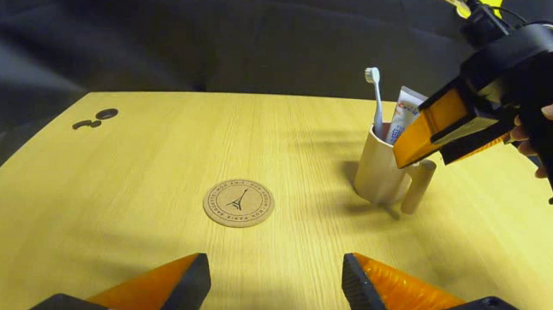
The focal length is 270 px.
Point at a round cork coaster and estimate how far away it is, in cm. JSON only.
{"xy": [237, 203], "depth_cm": 33.2}
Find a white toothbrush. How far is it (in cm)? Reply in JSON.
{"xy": [374, 73], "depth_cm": 33.2}
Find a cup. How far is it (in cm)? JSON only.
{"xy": [386, 182], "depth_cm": 33.0}
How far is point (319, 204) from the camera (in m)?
0.346
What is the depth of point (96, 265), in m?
0.220
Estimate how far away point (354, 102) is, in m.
0.645
